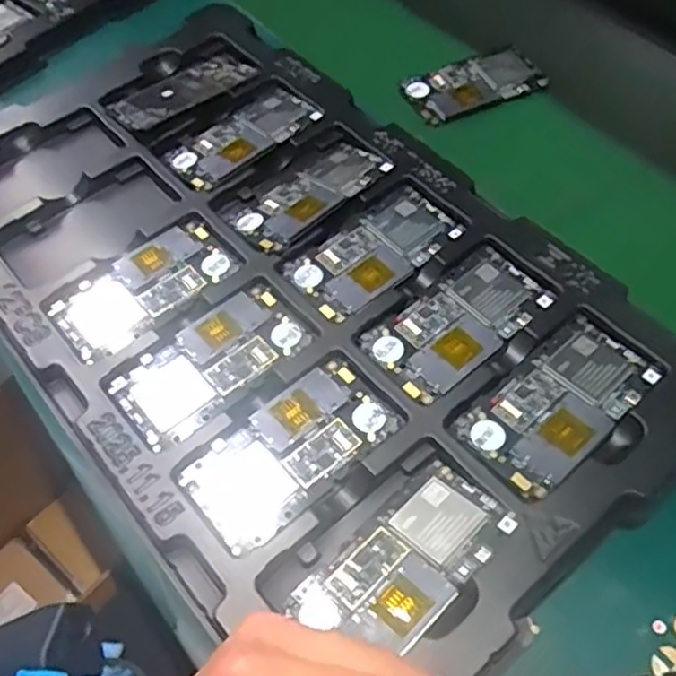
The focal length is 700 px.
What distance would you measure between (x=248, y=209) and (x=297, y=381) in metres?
0.16

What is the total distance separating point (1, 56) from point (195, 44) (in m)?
0.18

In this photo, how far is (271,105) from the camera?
584 mm

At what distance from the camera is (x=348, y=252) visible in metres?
0.50

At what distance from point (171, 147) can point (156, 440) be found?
0.26 meters

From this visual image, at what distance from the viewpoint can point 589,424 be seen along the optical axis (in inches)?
16.19

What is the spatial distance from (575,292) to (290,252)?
199mm

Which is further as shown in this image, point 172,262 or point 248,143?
point 248,143

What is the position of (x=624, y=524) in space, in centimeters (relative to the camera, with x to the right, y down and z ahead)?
(16.1, 10.5, 39.1)

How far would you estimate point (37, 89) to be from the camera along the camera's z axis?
0.61m

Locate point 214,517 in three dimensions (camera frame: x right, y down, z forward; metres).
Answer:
(-0.070, 0.102, 0.395)

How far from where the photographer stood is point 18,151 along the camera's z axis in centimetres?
57.3

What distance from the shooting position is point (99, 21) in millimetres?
674

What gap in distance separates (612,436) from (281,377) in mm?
204

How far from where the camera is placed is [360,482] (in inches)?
16.05

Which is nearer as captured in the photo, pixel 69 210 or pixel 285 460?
pixel 285 460

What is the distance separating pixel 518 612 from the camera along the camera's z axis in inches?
14.64

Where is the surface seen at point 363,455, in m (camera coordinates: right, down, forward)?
(0.015, 0.070, 0.416)

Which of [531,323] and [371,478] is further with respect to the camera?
[531,323]

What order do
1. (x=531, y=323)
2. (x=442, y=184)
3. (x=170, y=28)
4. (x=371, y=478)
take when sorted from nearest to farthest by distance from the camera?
(x=371, y=478) → (x=531, y=323) → (x=442, y=184) → (x=170, y=28)

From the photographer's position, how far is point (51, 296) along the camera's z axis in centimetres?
48.6

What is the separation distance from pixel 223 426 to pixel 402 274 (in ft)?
0.53

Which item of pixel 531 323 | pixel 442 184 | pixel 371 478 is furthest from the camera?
pixel 442 184
